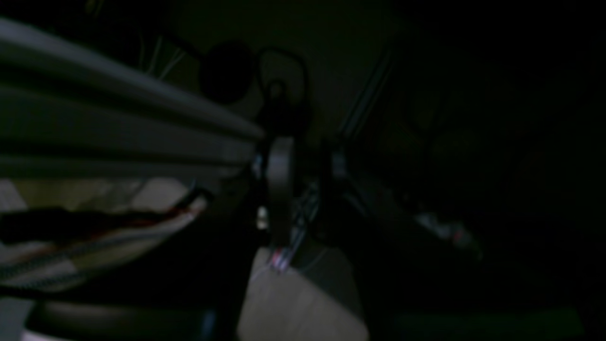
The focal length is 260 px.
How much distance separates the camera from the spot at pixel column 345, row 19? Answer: I'd estimate 647 mm.
